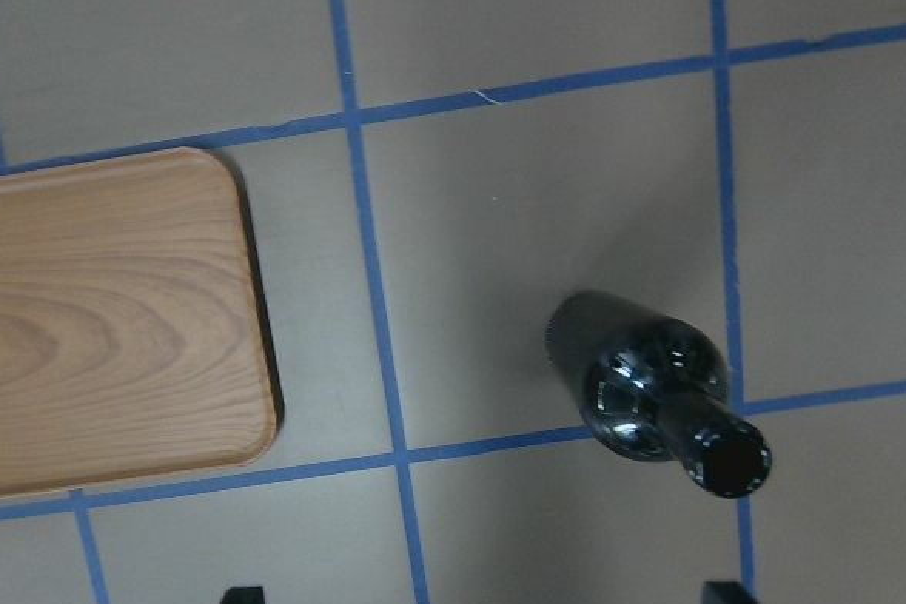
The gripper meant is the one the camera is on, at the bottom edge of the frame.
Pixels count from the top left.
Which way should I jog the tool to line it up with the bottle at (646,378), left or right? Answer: right
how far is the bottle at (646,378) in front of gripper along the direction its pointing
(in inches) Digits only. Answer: 7.0
